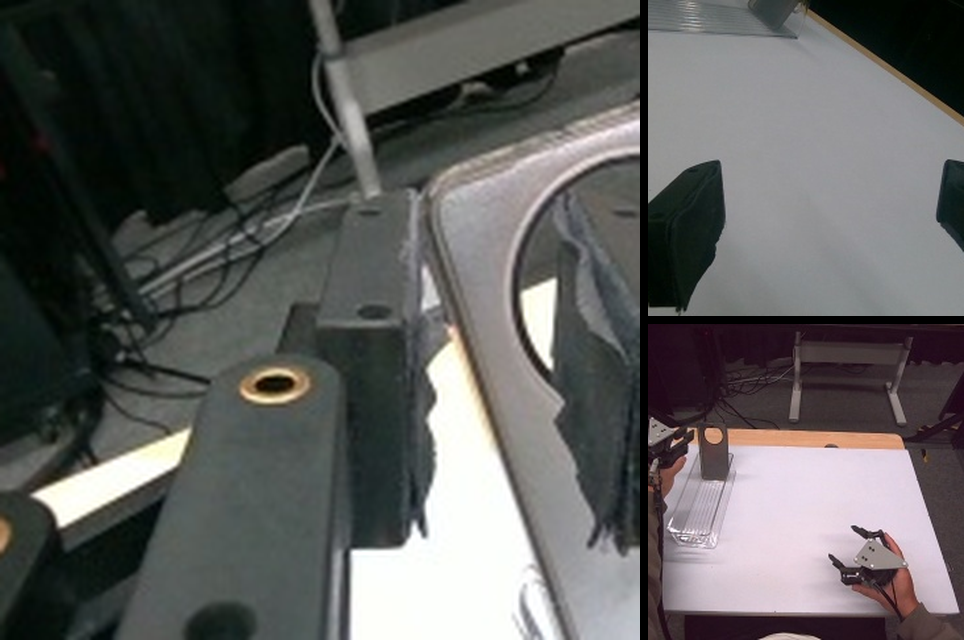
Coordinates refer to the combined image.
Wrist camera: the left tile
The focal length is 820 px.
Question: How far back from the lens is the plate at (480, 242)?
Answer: 150 millimetres or so.

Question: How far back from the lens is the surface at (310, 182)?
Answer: 1969 millimetres or so.

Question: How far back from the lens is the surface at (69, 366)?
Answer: 1419 millimetres or so.

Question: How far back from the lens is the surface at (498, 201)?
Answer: 150 millimetres or so.

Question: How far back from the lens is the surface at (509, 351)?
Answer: 154 millimetres or so.

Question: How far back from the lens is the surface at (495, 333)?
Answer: 153 millimetres or so.

